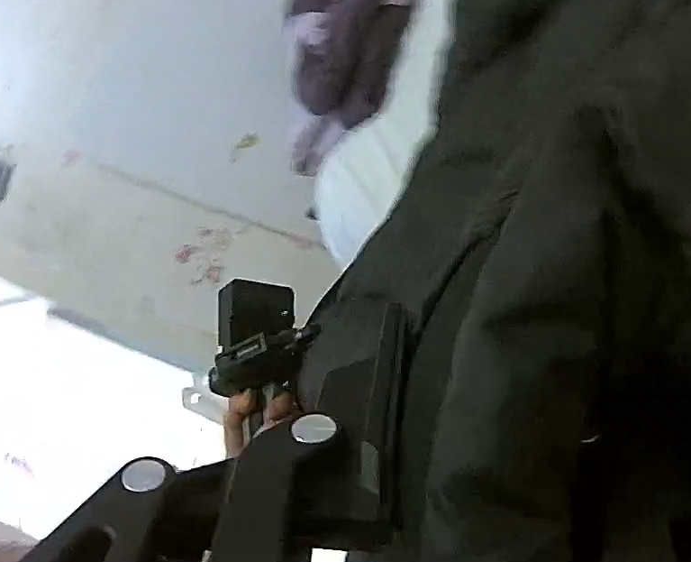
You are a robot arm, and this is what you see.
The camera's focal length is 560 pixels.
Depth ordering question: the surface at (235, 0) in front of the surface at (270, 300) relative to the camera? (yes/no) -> No.
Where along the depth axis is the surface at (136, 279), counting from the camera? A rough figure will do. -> Approximately 120 cm.
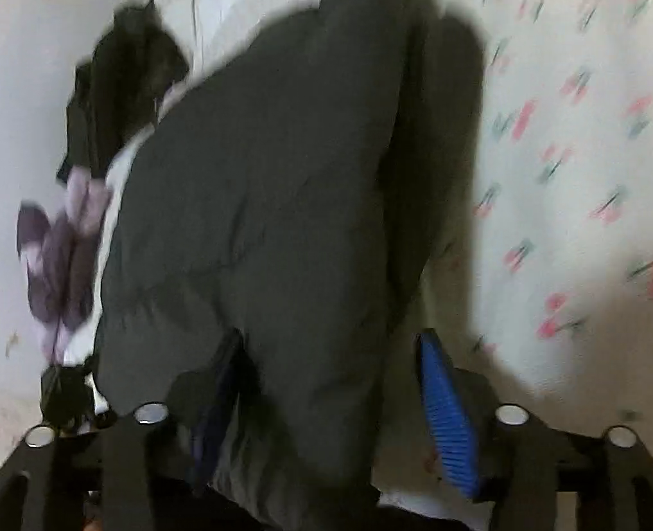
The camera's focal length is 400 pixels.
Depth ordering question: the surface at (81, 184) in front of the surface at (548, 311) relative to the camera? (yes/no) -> No.
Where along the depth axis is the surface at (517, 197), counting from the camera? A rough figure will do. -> Approximately 13 cm.
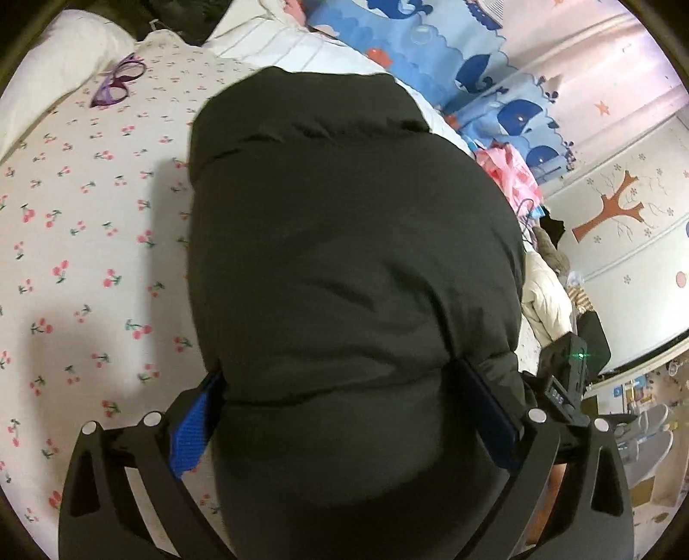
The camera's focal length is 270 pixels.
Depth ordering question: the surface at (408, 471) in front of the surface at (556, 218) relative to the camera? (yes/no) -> Yes.
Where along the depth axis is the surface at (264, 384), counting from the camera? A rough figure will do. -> Approximately 8 cm.
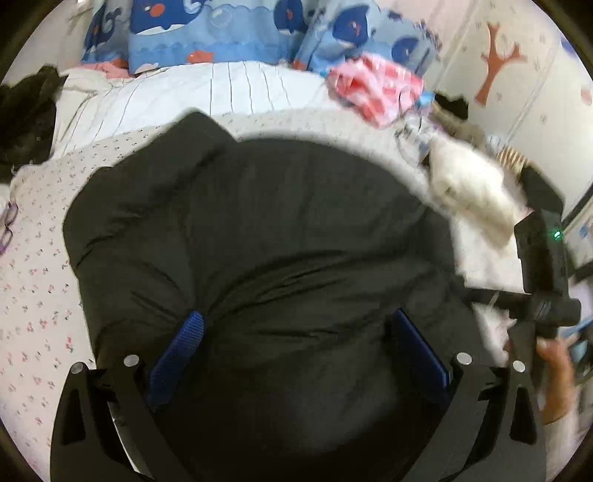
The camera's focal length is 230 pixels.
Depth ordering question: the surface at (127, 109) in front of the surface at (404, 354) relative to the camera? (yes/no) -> No.
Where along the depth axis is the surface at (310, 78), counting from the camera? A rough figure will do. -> Approximately 60 cm.
